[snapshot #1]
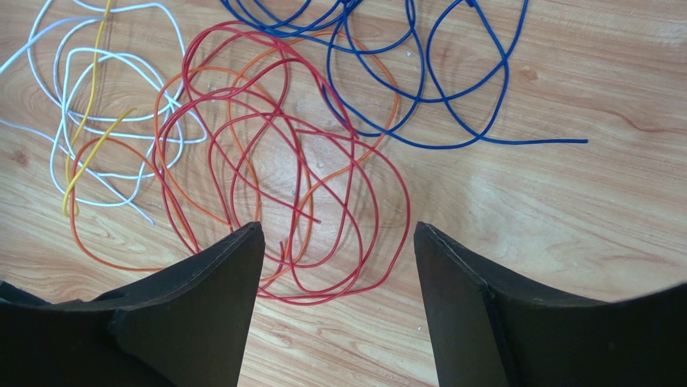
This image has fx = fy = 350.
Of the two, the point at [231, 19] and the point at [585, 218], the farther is the point at [231, 19].
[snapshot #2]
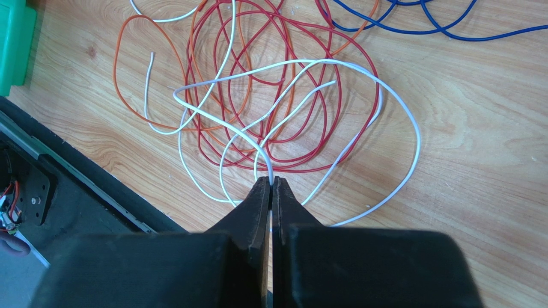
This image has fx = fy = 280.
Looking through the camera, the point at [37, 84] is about 36.0 cm away.
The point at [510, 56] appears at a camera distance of 15.7 cm.
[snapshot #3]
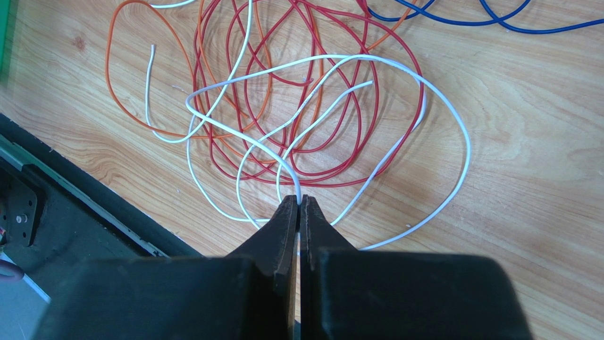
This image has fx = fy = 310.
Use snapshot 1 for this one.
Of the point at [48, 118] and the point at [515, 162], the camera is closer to the point at [515, 162].
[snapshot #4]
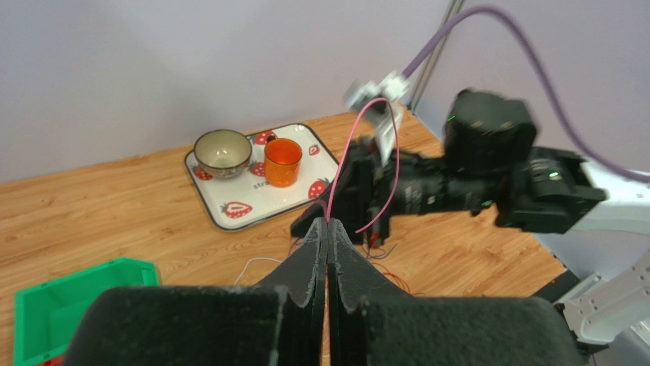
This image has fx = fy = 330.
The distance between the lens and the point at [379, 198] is 30.8 cm.
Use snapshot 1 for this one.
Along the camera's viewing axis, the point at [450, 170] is 19.7 cm out.
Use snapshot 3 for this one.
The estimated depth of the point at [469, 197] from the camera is 17.2 cm.
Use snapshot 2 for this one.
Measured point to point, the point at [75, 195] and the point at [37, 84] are 16.3 cm apart.
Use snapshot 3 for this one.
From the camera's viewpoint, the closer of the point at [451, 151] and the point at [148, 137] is the point at [451, 151].
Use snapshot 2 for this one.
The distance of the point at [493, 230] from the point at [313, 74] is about 15.2 cm.
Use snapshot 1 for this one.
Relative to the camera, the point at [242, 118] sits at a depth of 20.6 cm.
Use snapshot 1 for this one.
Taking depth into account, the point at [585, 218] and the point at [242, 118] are 19.9 cm apart.
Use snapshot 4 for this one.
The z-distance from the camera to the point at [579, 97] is 74.2 cm.
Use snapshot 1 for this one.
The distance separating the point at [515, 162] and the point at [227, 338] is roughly 16.6 cm.
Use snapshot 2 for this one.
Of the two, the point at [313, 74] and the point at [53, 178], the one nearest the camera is the point at [313, 74].
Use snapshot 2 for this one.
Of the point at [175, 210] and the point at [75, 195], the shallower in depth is the point at [175, 210].
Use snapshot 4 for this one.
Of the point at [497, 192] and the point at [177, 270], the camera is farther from the point at [177, 270].
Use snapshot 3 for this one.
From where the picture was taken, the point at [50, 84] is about 31.2 cm away.
